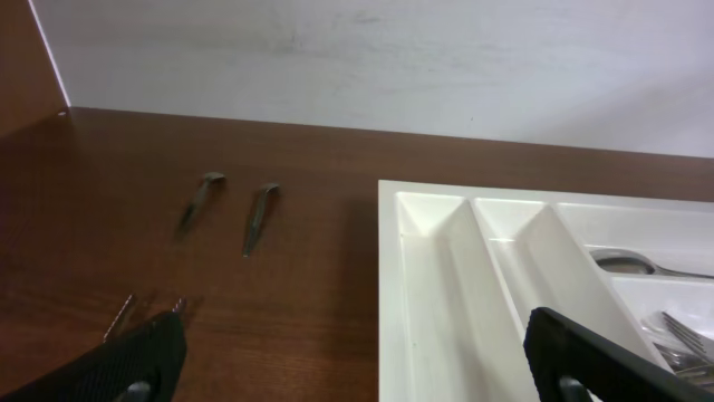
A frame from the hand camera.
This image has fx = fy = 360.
I need the approach-axis distance from the fingertips to the fork located at (697,342).
13.6cm
Relative to the claw's center line in the wrist camera, how far up or down is the fork located at (697,342)?
down by 15.2cm
need to line the fingers up with the fork located at (697,342), which way, left or right?
right
